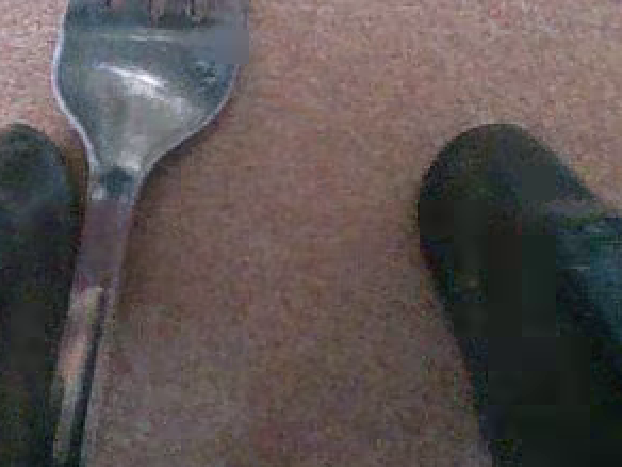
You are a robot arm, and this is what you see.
How far off is the fork near (150, 15) from the point at (616, 188)? (in cm) Just the number.
6.2

How far off is the point at (361, 24) from the point at (593, 216)? (in cm) Just the number.
4.4

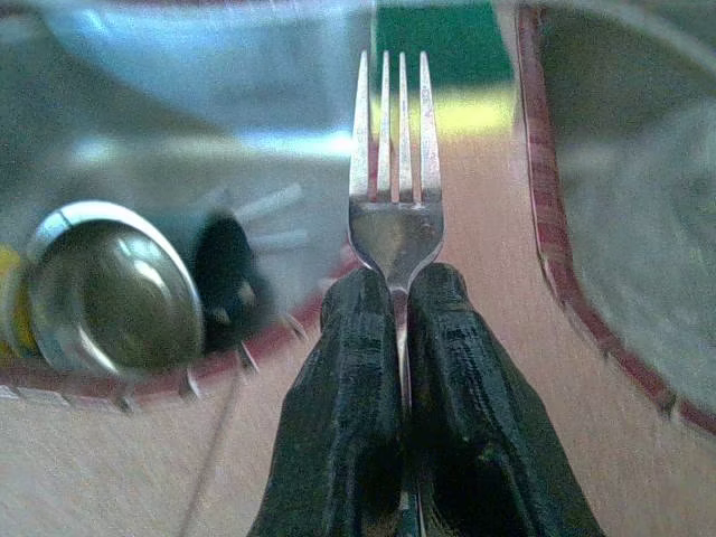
How far off is the point at (668, 454) from the steel fork near (394, 233)? (in cm) Just the number.
9.8

How far off is the point at (114, 41) from the point at (199, 64)? (in cm) Just the number.
7.5

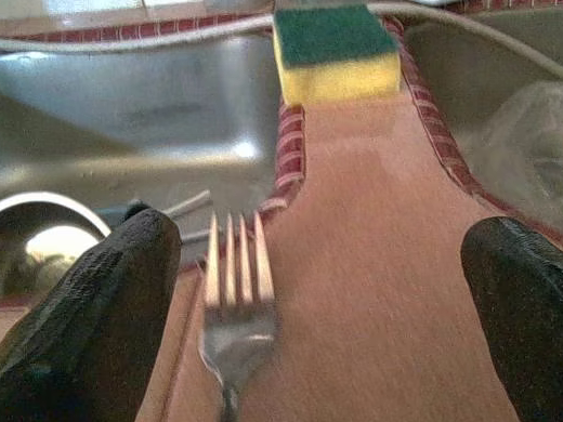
How far off is the fork near (234, 313) from the point at (184, 383)? (in cm) Just the number.
2.6

How far off is the point at (351, 328) from the point at (311, 53)? (in cm) Just the number.
17.5

